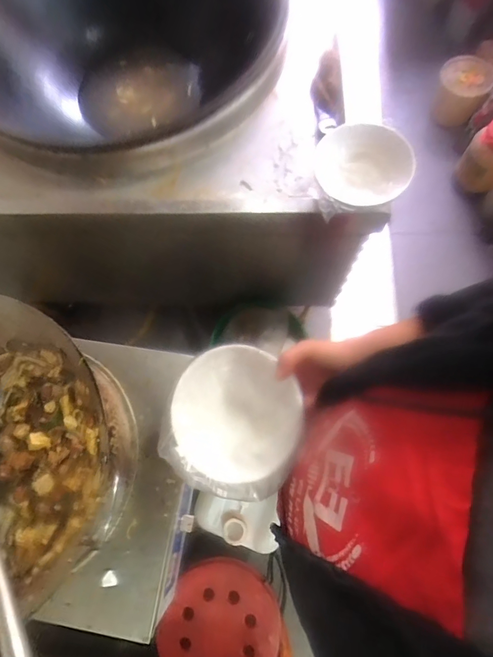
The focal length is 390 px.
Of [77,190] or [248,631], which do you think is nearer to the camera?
[77,190]

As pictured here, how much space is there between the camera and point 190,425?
19.88 inches

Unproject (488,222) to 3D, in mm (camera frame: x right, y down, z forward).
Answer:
(917, -403, 1467)

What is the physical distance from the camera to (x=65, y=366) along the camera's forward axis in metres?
0.604

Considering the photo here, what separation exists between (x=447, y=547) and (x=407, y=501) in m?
0.036

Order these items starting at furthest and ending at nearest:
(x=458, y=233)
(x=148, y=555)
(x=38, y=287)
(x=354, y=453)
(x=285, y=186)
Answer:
1. (x=458, y=233)
2. (x=38, y=287)
3. (x=285, y=186)
4. (x=148, y=555)
5. (x=354, y=453)

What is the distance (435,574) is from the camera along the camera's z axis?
0.218 m

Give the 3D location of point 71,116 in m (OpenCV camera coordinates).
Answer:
(-0.502, -0.610, 1.110)

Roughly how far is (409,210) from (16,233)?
1403mm

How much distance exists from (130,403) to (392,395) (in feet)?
1.895

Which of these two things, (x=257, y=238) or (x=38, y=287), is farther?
(x=38, y=287)

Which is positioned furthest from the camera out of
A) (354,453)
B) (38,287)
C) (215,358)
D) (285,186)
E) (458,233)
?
(458,233)

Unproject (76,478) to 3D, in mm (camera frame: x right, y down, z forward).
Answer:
(-241, 212, 547)

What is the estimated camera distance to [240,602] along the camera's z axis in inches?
39.79

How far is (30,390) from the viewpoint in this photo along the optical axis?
59.5 centimetres

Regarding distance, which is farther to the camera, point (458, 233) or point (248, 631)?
point (458, 233)

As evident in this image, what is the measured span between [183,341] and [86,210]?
82.9 cm

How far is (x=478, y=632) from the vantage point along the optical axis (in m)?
0.188

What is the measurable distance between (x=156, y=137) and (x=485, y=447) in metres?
0.849

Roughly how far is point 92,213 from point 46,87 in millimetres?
542

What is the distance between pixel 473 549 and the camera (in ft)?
0.700

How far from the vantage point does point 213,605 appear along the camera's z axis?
1.003 metres

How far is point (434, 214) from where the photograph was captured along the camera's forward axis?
1.541 metres
